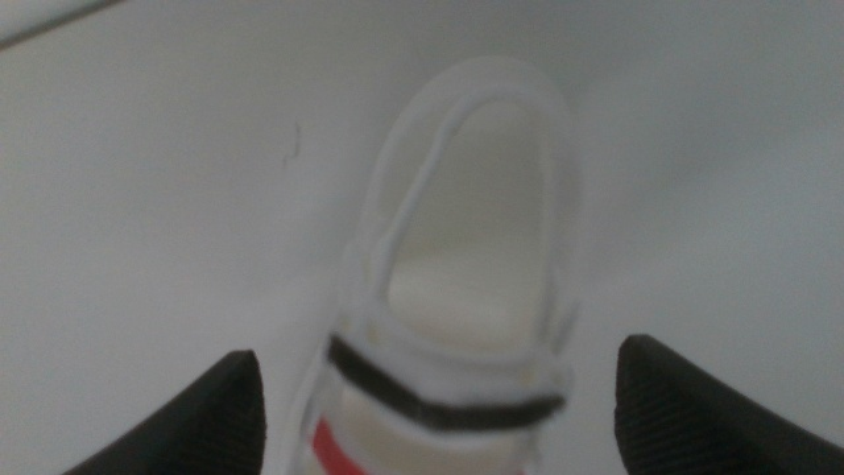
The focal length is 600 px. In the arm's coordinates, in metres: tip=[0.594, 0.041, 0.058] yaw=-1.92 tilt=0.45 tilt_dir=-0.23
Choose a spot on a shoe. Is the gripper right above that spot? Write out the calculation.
Shoe: pixel (460, 290)
Where the gripper would land: (447, 384)
Error right in the image: about 0.004 m
Error up in the image: about 0.018 m
Image right, in the arm's axes = (cos(yaw), sin(yaw)) = (cos(-1.92), sin(-1.92)) = (-0.342, -0.940)
Image up, in the arm's axes = (-sin(yaw), cos(yaw)) = (0.940, -0.342)
Move = error right * image right + error up * image up = 0.004 * (-0.342, -0.940) + 0.018 * (0.940, -0.342) = (0.016, -0.010) m
Goal = tip + move = (0.594, 0.041) + (0.016, -0.010) = (0.610, 0.031) m
Distance to move = sqrt(0.016^2 + (-0.010)^2) = 0.019 m
Lined up (within 0.02 m)? 0.019 < 0.02, so yes
